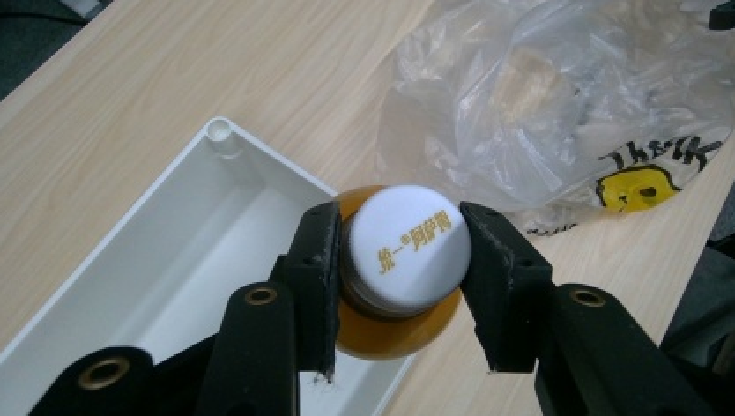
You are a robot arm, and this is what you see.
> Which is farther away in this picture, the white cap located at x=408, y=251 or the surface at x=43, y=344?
surface at x=43, y=344
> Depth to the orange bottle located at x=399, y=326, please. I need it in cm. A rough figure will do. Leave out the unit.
11
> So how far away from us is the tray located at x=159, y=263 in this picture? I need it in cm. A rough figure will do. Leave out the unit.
30
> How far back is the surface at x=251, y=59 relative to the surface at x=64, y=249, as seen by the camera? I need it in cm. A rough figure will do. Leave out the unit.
5
